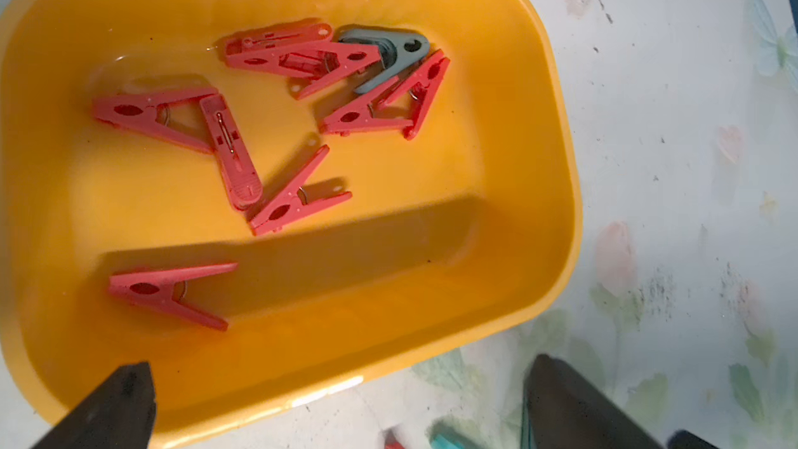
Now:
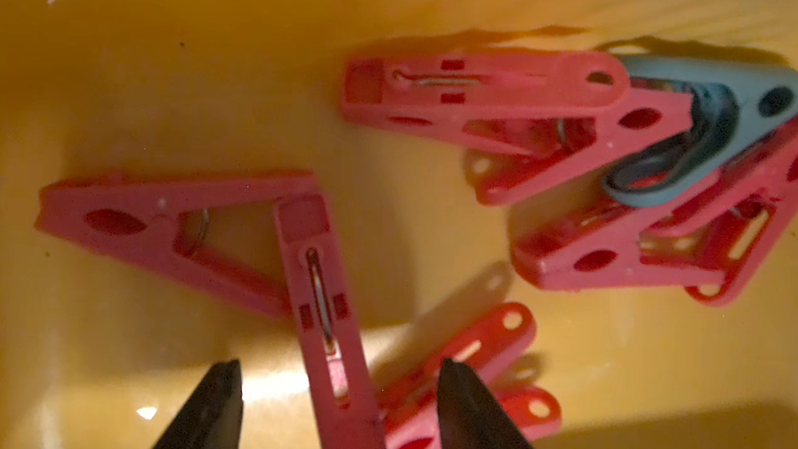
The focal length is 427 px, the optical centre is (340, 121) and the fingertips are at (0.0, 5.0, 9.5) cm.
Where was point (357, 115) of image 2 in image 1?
[232, 62]
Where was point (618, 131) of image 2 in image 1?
[348, 61]
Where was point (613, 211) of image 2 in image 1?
[357, 97]
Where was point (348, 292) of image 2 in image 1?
[239, 131]
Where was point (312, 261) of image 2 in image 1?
[220, 118]
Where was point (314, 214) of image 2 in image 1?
[219, 101]
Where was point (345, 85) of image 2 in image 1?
[226, 50]
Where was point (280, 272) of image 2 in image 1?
[205, 127]
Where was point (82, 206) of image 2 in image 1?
[113, 103]
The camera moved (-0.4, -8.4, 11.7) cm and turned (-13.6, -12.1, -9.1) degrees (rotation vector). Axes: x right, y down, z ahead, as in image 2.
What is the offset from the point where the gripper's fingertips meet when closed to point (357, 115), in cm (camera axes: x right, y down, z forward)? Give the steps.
Match in image 1: (232, 62)
Lens distortion: small
Corrected for the turn = (232, 62) rotated by (13.6, 12.1, 9.1) degrees = (340, -54)
Disparity in y = -54 − 115 = -169 px
Pixels from centre = -54 − 121 = -175 px
Depth = (focal length × move down − pixels from centre × move ahead) / disparity = (427 × (-8.4) − (-175) × 11.7) / (-169) = (-3586.8 − (-2047.5)) / (-169) = -1539.3 / (-169) = 9.1 cm
Right of the camera = (x − centre x) × depth / focal length = (357 − 340) × 9.1 / 427 = 0.4 cm
Down from the camera = (y − centre y) × depth / focal length = (115 − 121) × 9.1 / 427 = -0.1 cm
From the fingertips = (right, down, depth) − fingertips = (0.4, -0.1, 9.1) − (0.0, 5.0, 9.5) = (0.4, -5.1, -0.4) cm
Would closing now pinch that exact spot? no
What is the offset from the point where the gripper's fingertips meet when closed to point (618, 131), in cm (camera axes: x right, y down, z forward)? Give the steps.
Match in image 1: (348, 61)
Lens distortion: small
Corrected for the turn = (348, 61) rotated by (13.6, 12.1, 9.1) degrees = (463, -42)
Disparity in y = -42 − 131 = -173 px
Pixels from centre = -42 − 121 = -163 px
Depth = (focal length × move down − pixels from centre × move ahead) / disparity = (427 × (-8.4) − (-163) × 11.7) / (-173) = (-3586.8 − (-1907.1)) / (-173) = -1679.7 / (-173) = 9.7 cm
Right of the camera = (x − centre x) × depth / focal length = (618 − 340) × 9.7 / 427 = 6.3 cm
Down from the camera = (y − centre y) × depth / focal length = (131 − 121) × 9.7 / 427 = 0.2 cm
From the fingertips = (right, down, depth) − fingertips = (6.3, 0.2, 9.7) − (0.0, 5.0, 9.5) = (6.3, -4.8, 0.2) cm
Would closing now pinch that exact spot? no
